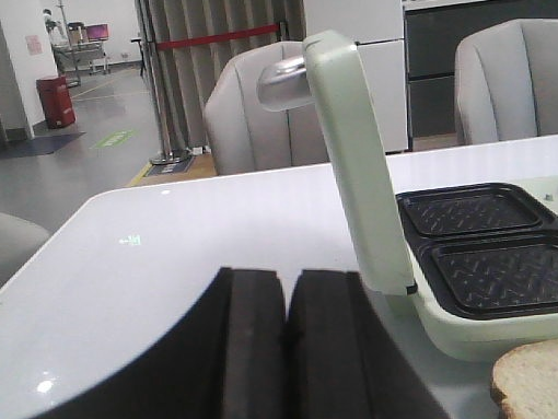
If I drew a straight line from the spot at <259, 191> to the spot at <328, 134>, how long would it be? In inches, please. 21.1
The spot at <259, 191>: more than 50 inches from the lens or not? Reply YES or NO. NO
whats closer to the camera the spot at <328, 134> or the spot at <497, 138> spot at <328, 134>
